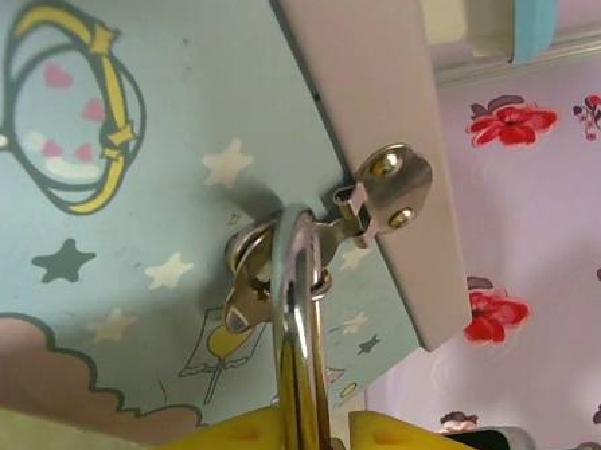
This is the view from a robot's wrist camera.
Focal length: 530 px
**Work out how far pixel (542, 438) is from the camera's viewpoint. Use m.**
approximately 0.574 meters

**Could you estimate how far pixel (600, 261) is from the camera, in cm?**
approximately 62.9 centimeters

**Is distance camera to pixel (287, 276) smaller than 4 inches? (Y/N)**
Y

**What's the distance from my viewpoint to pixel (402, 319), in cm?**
approximately 12.8 centimeters

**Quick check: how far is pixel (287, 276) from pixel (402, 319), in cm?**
approximately 6.8 centimeters

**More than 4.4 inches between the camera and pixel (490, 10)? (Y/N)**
Y

